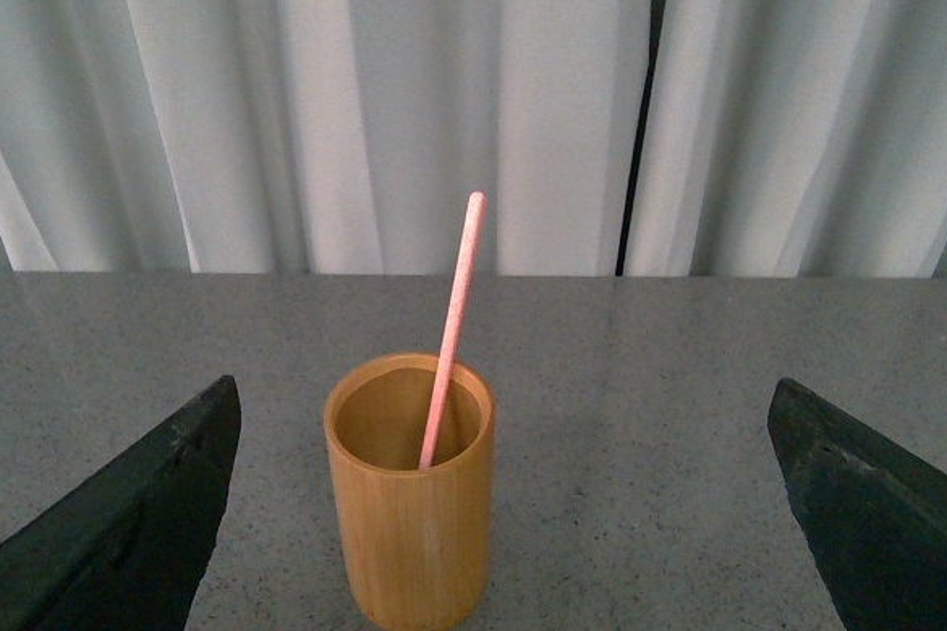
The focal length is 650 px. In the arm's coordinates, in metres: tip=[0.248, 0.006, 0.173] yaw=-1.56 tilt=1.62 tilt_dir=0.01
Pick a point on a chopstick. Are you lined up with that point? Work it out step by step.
Chopstick: pixel (454, 324)
Where the gripper would land if lowered vertically: below the picture
Error right in the picture ≈ -0.004 m
Error up in the picture ≈ 0.192 m
Picture right, in the arm's axes = (cos(yaw), sin(yaw)) = (cos(-1.56), sin(-1.56)) = (0.011, -1.000)
Picture up, in the arm's axes = (-sin(yaw), cos(yaw)) = (1.000, 0.011)
Move = error right × picture right + error up × picture up = -0.004 × (0.011, -1.000) + 0.192 × (1.000, 0.011) = (0.192, 0.006) m
New position = tip + move = (0.248, 0.006) + (0.192, 0.006) = (0.440, 0.012) m
Length of the move = √(0.192² + 0.006²) = 0.192 m
Lined up (within 0.02 m)? 0.192 ≥ 0.02, so no
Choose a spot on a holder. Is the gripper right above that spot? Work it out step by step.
Holder: pixel (408, 491)
Where the gripper would land if lowered vertically: below the picture
Error right in the picture ≈ -0.026 m
Error up in the picture ≈ 0.120 m
Picture right, in the arm's axes = (cos(yaw), sin(yaw)) = (cos(-1.56), sin(-1.56)) = (0.011, -1.000)
Picture up, in the arm's axes = (-sin(yaw), cos(yaw)) = (1.000, 0.011)
Move = error right × picture right + error up × picture up = -0.026 × (0.011, -1.000) + 0.120 × (1.000, 0.011) = (0.120, 0.027) m
New position = tip + move = (0.248, 0.006) + (0.120, 0.027) = (0.368, 0.033) m
Length of the move = √(0.120² + 0.027²) = 0.123 m
Lined up (within 0.02 m)? 0.123 ≥ 0.02, so no
